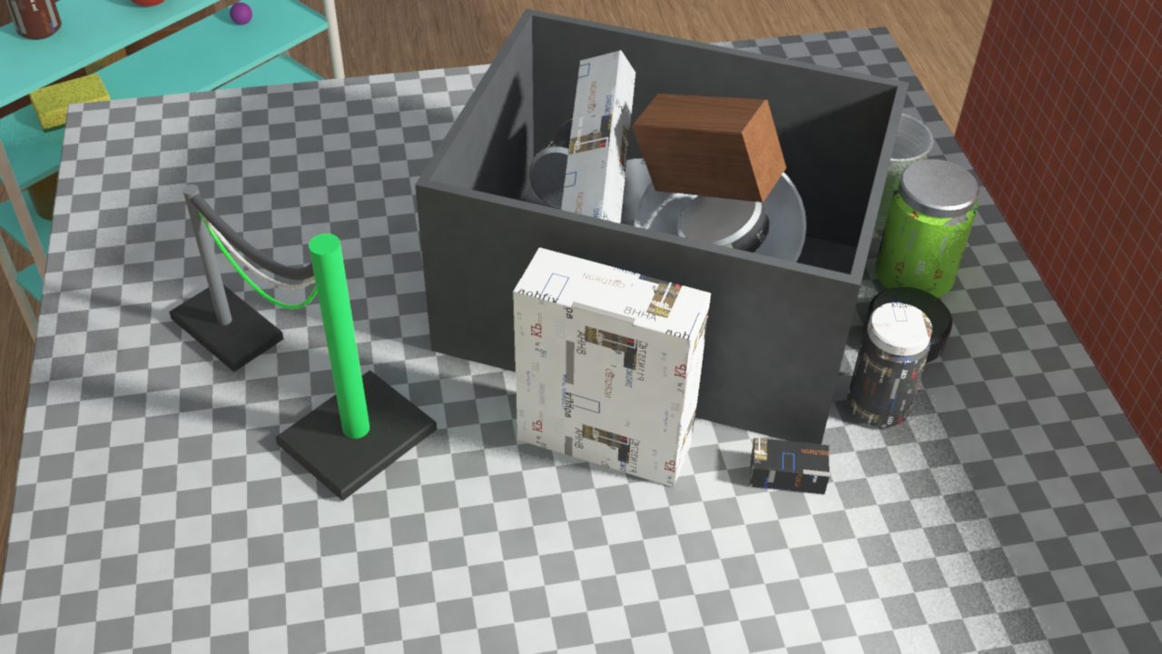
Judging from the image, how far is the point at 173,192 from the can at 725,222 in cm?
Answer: 65 cm
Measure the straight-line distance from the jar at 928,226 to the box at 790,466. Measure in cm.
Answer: 30 cm
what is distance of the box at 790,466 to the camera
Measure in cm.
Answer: 118 cm
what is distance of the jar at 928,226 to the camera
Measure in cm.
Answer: 130 cm
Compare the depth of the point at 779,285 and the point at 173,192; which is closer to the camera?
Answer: The point at 779,285
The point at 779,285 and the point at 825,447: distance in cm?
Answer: 18 cm
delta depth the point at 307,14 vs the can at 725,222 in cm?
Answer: 98 cm
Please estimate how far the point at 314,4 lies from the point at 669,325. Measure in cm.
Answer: 247 cm
